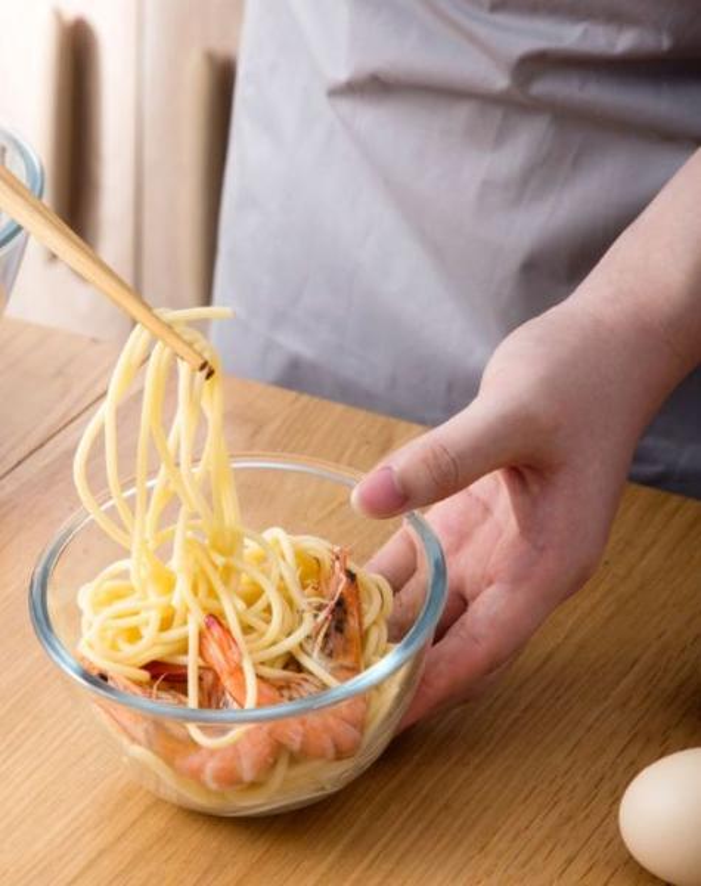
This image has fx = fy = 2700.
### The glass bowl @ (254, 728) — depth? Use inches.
36

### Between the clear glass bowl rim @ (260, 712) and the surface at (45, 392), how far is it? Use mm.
321

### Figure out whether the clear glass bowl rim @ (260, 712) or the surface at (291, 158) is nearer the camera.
clear glass bowl rim @ (260, 712)

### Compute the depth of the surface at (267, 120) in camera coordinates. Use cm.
130

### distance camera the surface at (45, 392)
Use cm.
120

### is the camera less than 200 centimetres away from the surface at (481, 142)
Yes.

